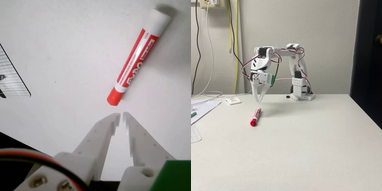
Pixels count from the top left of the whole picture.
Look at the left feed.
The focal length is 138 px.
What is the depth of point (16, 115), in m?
0.26
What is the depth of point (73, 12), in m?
0.13
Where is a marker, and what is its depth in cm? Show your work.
Position in the image: (136, 59)
Endpoints: (115, 105), (162, 12)
Span in pixels = √((162 − 115)² + (105 − 12)²) = 104 px
True span ≈ 10.0 cm
Depth = focal length × true span ÷ span in pixels = 138 × 10.0 ÷ 104 = 13.3 cm
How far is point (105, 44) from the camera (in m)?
0.14
